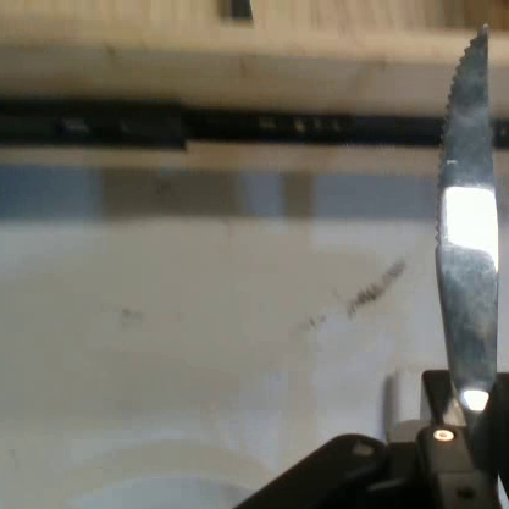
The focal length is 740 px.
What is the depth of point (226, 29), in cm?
31.5
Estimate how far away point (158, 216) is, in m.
0.401
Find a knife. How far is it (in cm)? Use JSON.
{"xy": [468, 241], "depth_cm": 17.6}
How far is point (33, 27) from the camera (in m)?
0.302
